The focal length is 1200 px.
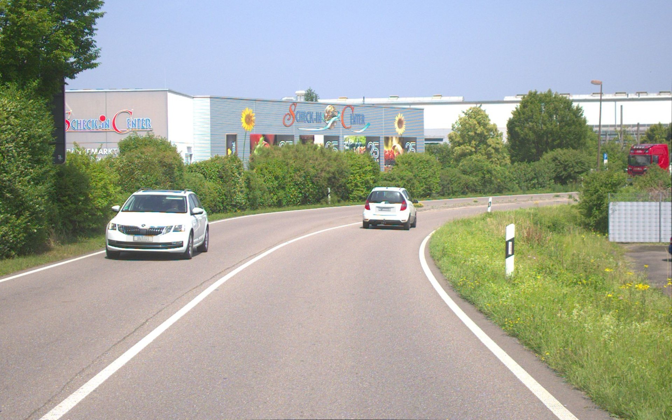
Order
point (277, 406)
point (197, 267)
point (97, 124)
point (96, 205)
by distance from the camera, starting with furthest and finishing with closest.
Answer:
point (97, 124) → point (96, 205) → point (197, 267) → point (277, 406)

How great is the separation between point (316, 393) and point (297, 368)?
1.24 metres

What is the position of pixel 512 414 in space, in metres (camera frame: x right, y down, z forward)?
(1.25, 1.45, 8.38)

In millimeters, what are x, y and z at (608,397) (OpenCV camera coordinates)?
(1989, 1381, 8690)

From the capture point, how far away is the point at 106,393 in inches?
357

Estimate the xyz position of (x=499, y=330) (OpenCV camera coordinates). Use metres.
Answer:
(1.87, 1.39, 13.51)

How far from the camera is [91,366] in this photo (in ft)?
34.0

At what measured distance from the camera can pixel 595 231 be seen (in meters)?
60.0

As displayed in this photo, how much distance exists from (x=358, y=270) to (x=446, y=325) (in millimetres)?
9083

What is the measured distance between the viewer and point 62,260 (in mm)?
23943

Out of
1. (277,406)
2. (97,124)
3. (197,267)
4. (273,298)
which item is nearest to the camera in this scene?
(277,406)

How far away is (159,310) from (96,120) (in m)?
59.2

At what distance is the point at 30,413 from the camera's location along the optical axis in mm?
8178

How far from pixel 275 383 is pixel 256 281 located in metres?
10.2

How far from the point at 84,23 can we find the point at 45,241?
475 centimetres

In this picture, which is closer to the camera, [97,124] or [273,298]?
[273,298]

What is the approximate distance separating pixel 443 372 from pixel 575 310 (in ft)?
11.8

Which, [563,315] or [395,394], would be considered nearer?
[395,394]

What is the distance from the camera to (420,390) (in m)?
9.38

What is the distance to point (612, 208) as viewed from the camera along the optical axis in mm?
62239

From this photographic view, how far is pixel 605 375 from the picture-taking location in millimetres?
9109

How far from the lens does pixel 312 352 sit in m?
11.5

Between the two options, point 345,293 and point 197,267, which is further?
point 197,267
